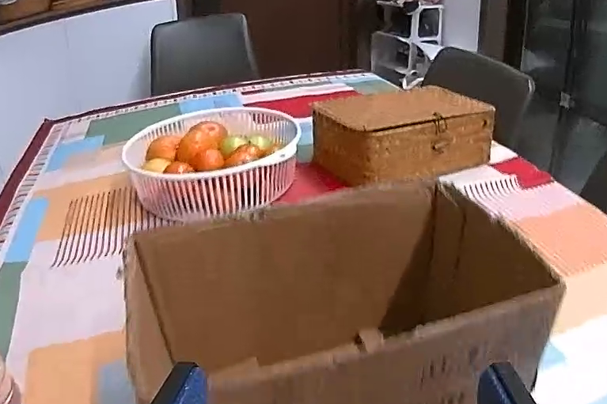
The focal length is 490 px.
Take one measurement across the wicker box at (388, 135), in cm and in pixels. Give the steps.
Actual size ≈ 27.8 cm
Endpoints: (314, 144), (493, 124)
Size in the image = √((493 - 314)² + (144 - 124)²) = 180 px
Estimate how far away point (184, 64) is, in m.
1.583
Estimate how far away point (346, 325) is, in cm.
40.2
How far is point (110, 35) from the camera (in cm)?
165.2
